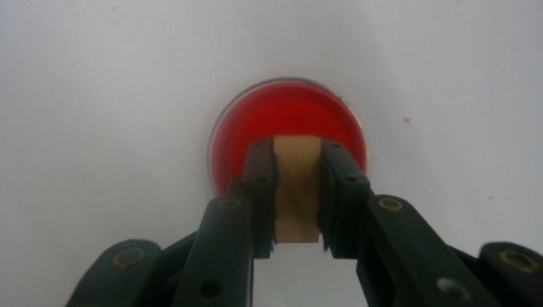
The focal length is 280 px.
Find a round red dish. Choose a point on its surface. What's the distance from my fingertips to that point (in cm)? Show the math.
Where the fingertips would meet: pixel (293, 169), depth ≈ 11.2 cm
Round red dish: pixel (286, 106), depth ≈ 13.6 cm
Ahead = object depth - fingertip depth = 13.6 - 11.2 = 2.4 cm
Right of the fingertips ≈ -0.1 cm
Down from the fingertips ≈ -2.9 cm
Straight-line distance = sqrt(ahead^2 + right^2 + down^2) = sqrt(2.4^2 + (-0.1)^2 + (-2.9)^2) = 3.8 cm
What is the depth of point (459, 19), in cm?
15.5
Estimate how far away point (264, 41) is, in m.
0.142
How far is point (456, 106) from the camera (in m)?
0.161
